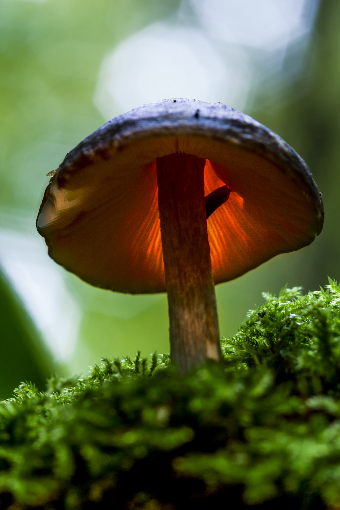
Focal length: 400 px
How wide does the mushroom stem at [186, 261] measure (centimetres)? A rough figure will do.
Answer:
1 cm
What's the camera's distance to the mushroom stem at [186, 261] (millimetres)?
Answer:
84 mm
